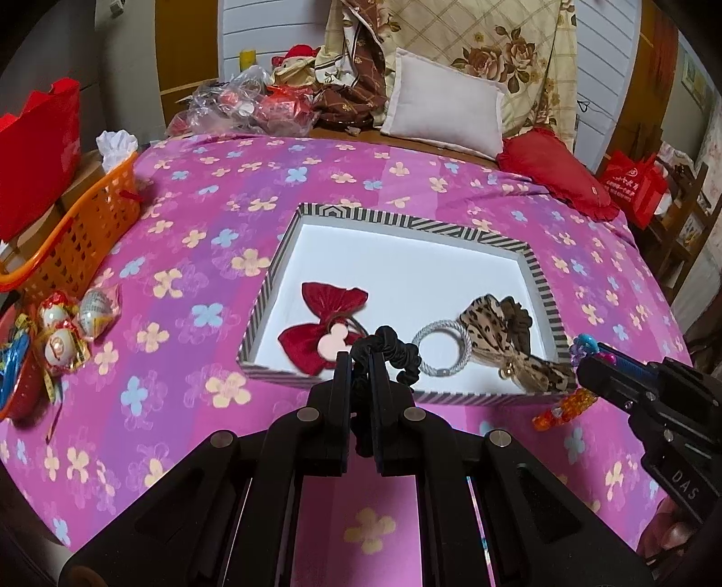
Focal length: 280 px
1. Is it the case that the surface at (x=385, y=290) is closer to the camera than the surface at (x=416, y=210)?
yes
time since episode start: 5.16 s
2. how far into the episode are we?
We're 5.16 s into the episode.
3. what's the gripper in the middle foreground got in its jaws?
a black twisted hair tie
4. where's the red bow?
in the white tray with the striped rim
5. Distance between the surface at (x=385, y=290) and the striped-rim white tray located at (x=406, y=221) please
In millimetres, please. Leave out the unit.
104
6. Estimate the distance that separates the surface at (x=150, y=351) and the surface at (x=262, y=504). In millimetres, please. Leave out the unit.
275
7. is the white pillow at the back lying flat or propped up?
It's propped up, leaning back.
